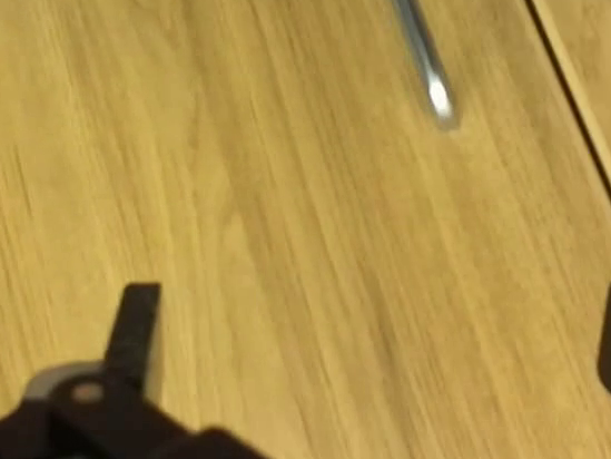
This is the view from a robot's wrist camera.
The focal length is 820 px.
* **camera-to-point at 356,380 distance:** 0.284 m
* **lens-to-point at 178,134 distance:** 0.315 m
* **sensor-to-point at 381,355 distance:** 0.283 m
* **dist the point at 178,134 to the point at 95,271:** 0.063 m
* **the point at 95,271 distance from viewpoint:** 0.317 m
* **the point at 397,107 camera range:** 0.293 m
